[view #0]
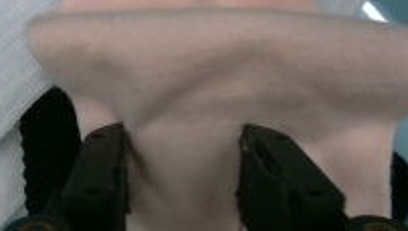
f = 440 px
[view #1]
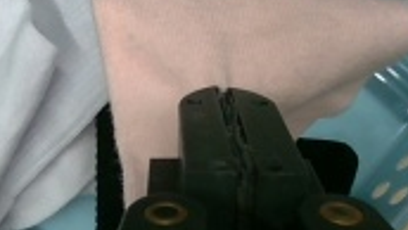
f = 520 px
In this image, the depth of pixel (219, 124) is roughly 0.095 m.
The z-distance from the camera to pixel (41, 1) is 0.211 m.
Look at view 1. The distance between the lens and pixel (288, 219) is 0.078 m.
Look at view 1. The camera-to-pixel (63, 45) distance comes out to 0.201 m.
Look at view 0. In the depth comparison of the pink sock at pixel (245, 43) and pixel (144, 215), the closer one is the pink sock at pixel (245, 43).
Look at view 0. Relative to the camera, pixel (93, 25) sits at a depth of 0.074 m.
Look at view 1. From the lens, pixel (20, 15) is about 0.193 m away.
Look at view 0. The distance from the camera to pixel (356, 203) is 0.096 m.
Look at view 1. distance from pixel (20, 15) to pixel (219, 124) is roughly 0.129 m
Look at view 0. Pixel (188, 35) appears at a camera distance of 0.079 m.
